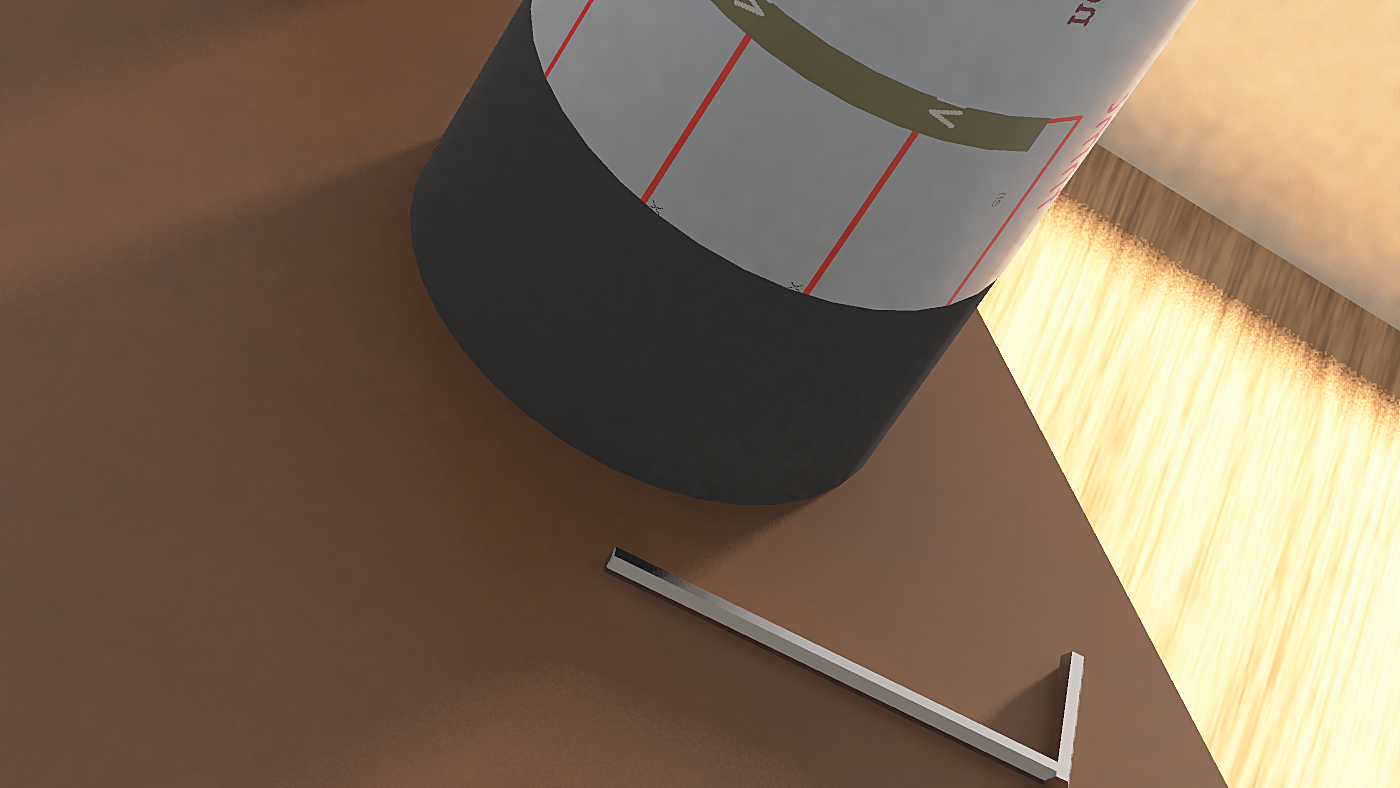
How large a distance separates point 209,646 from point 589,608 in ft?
0.195

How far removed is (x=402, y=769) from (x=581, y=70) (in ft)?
0.323

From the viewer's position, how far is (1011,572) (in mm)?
654

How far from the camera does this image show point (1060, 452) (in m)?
1.752

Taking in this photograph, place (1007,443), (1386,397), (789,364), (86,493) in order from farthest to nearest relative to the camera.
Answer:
(1386,397), (1007,443), (789,364), (86,493)

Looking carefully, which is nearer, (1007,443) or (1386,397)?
(1007,443)

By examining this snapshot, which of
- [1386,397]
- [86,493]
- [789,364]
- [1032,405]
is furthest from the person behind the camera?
[1386,397]

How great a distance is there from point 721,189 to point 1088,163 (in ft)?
4.303

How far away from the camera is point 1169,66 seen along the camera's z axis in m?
1.883

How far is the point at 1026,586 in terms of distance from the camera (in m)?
0.653

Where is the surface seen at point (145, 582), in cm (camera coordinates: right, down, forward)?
(-6.9, 2.3, 57.2)

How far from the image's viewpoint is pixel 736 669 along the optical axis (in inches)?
24.11

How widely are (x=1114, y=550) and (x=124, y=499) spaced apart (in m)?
1.168

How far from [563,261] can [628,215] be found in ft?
0.045

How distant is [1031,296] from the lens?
181.4 centimetres

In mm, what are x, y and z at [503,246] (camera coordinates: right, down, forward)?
(-26, -20, 623)

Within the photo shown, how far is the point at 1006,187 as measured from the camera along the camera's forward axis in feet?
1.977

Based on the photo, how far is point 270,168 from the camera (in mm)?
639

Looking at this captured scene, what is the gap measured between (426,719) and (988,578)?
0.345 ft

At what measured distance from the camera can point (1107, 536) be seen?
1.730 metres

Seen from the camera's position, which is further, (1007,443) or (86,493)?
(1007,443)

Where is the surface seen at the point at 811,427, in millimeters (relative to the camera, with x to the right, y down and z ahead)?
(15, 5, 628)
